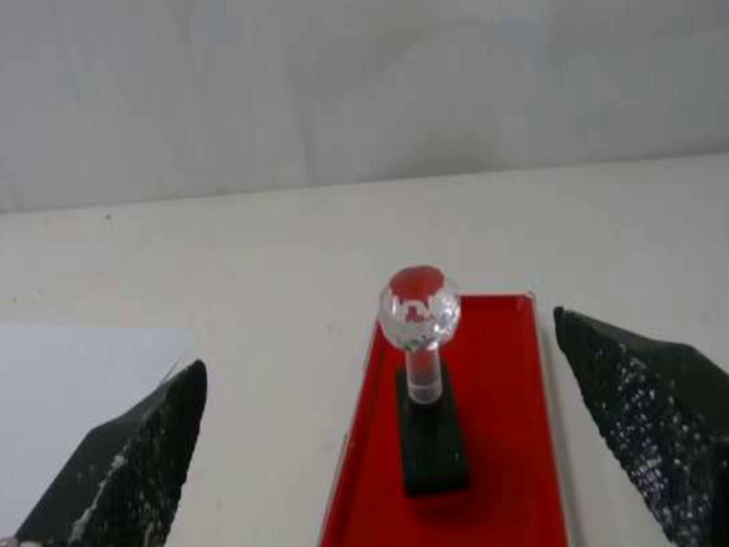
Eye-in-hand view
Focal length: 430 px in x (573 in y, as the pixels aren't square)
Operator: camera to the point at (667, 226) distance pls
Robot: The point at (667, 226) sits 31.9 centimetres from the camera.
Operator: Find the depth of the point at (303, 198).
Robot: The camera is separated from the point at (303, 198) by 45.1 centimetres.
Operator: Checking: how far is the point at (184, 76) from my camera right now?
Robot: The camera sees the point at (184, 76) at a depth of 43.4 centimetres.
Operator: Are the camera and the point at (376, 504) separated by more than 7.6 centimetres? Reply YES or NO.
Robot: YES
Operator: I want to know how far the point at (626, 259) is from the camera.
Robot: The z-distance from the camera to the point at (626, 259) is 30.0 centimetres.
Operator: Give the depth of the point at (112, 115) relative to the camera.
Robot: The image puts the point at (112, 115) at a depth of 46.9 centimetres.
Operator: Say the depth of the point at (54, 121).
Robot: The image puts the point at (54, 121) at a depth of 48.8 centimetres.
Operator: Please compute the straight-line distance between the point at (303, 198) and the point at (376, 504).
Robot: As the crow flies, the point at (303, 198) to the point at (376, 504) is 30.3 centimetres.
